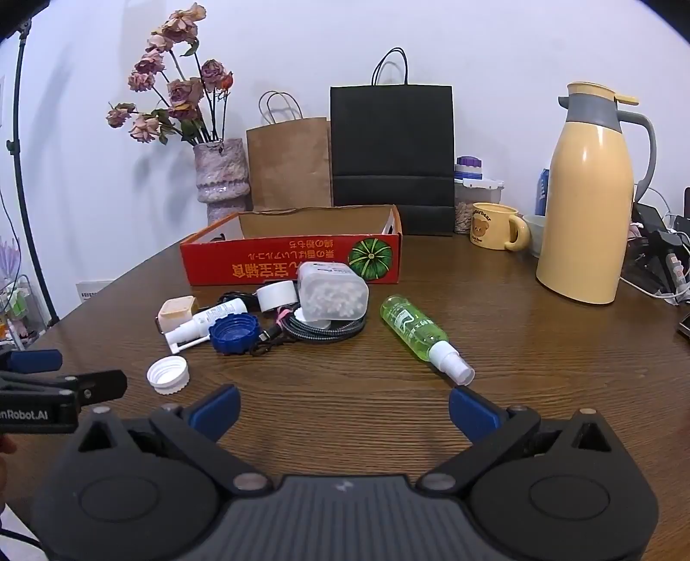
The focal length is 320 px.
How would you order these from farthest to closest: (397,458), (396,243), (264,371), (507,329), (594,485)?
(396,243), (507,329), (264,371), (397,458), (594,485)

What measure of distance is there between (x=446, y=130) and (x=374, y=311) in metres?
0.434

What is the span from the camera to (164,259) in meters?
0.628

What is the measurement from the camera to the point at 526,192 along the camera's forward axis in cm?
67.2

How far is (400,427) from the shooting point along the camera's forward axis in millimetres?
218

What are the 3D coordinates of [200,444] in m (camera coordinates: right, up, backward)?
(-0.034, -0.031, -0.065)

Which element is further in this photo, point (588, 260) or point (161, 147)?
point (161, 147)

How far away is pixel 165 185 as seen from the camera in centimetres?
79.6

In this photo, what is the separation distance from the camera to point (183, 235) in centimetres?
86.7

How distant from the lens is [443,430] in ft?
0.693

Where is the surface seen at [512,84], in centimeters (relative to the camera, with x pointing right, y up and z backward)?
(39.8, 54.2, -54.4)

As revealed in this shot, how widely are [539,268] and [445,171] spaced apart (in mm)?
286

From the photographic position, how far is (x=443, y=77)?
57.2cm

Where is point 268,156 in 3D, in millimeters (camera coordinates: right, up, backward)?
(-184, 365, -678)

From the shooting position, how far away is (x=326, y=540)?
0.041 metres

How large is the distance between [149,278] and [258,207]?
33.1cm

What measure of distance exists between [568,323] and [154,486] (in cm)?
41.3

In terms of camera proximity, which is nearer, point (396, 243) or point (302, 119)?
point (396, 243)

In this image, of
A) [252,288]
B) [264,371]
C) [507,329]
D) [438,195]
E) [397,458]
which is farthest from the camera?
[438,195]

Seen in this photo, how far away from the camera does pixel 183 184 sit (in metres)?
0.789

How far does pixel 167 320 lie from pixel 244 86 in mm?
665

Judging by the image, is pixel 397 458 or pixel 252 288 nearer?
pixel 397 458

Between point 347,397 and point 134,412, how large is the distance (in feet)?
0.624
